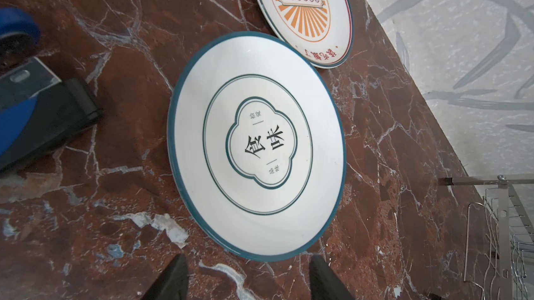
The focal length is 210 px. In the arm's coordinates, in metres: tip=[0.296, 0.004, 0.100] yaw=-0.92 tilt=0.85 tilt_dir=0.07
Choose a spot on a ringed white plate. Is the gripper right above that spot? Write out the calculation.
Ringed white plate: pixel (255, 139)
Going straight down, the gripper lands at: (188, 236)
Gap right in the image ≈ 0.060 m
Gap up in the image ≈ 0.082 m
Image right, in the arm's axes = (cos(yaw), sin(yaw)) = (cos(-0.92), sin(-0.92)) = (0.606, -0.796)
Image up, in the arm's axes = (-sin(yaw), cos(yaw)) = (0.796, 0.606)
Move = gap right × image right + gap up × image up = 0.060 × (0.606, -0.796) + 0.082 × (0.796, 0.606) = (0.102, 0.002) m
Goal = tip + move = (0.296, 0.004) + (0.102, 0.002) = (0.398, 0.006) m
Length of the move = √(0.102² + 0.002²) = 0.102 m
Lined up (within 0.02 m)? 0.102 ≥ 0.02, so no
